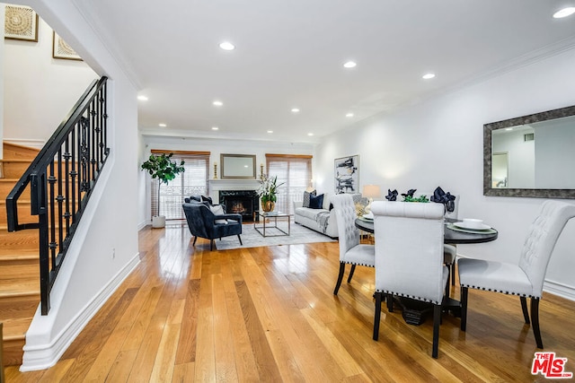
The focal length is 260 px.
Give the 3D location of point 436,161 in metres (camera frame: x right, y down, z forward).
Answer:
(2.41, -0.49, 4.13)

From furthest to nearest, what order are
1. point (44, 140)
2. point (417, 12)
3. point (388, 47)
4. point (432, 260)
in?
point (44, 140) > point (388, 47) > point (417, 12) > point (432, 260)

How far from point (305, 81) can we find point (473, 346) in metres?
3.45

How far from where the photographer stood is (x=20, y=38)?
3.29m

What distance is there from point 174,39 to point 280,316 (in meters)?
2.91

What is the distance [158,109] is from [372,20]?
4.35m

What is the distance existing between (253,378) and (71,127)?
2.23 metres

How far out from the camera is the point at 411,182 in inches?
181

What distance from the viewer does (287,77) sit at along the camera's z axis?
140 inches

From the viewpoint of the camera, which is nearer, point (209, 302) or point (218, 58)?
point (209, 302)

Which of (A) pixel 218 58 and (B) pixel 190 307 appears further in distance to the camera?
(A) pixel 218 58

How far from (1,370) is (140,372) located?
2.22ft

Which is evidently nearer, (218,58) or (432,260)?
(432,260)

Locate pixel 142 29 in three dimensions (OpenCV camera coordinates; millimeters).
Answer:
(-1401, -1570, 2463)

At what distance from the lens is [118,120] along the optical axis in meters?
2.96

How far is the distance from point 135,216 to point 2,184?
132cm

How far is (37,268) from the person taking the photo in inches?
79.8

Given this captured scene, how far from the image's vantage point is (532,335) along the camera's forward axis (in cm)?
194

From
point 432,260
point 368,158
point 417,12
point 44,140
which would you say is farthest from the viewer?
point 368,158

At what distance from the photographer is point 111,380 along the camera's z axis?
4.90 feet

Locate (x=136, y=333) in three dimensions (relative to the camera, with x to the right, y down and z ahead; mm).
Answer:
(-1167, 1095, 1967)

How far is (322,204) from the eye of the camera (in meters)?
7.00

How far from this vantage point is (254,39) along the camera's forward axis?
8.64ft
